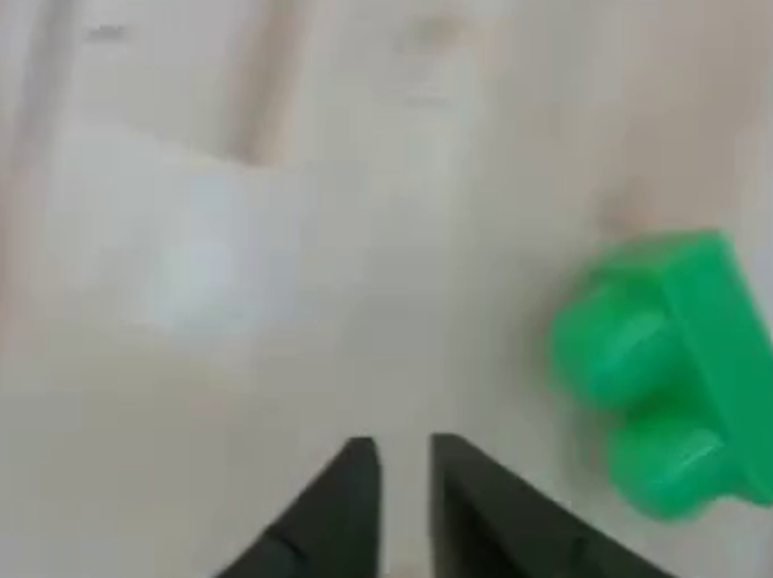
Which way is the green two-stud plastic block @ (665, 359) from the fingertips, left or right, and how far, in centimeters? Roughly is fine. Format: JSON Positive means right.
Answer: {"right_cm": 6}
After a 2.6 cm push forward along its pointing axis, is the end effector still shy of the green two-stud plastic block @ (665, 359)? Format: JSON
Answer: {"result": true}
